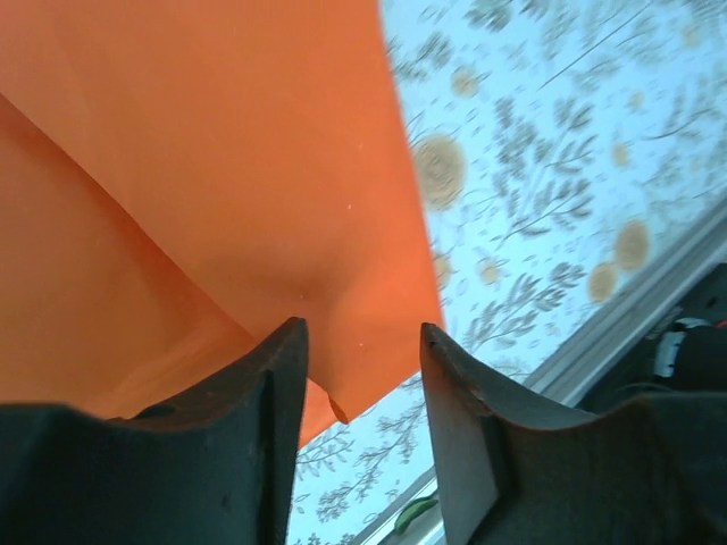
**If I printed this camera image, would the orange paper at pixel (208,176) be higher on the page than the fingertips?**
yes

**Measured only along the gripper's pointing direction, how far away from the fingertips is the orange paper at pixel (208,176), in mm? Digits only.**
64

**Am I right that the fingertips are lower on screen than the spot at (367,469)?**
no

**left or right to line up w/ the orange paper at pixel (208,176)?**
left

